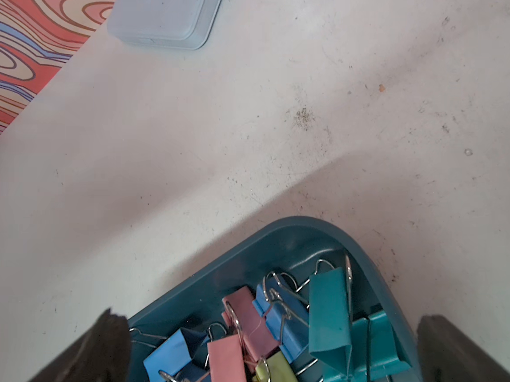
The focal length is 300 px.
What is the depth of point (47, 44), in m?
0.558
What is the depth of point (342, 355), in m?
0.178
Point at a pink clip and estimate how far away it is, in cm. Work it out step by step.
Position in the image: (223, 349)
Endpoints: (210, 376), (244, 371)
Size in pixels = √((244 − 210)² + (376 − 371)²) = 34 px
True size ≈ 2.7 cm
Depth = focal length × true size / size in pixels = 300 × 2.7 / 34 = 23.8 cm
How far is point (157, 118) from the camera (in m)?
0.389
